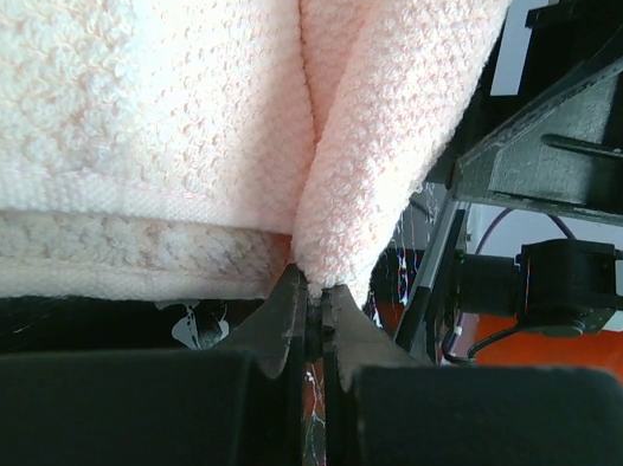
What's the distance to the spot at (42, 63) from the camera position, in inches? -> About 3.2 inches.
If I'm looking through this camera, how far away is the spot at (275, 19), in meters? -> About 0.145 meters.
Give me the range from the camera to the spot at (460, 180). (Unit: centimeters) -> About 14.2 centimeters.
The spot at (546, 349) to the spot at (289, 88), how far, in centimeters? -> About 75.0 centimeters.
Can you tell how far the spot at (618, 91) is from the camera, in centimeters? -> About 15.5 centimeters.
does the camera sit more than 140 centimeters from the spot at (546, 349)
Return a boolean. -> False
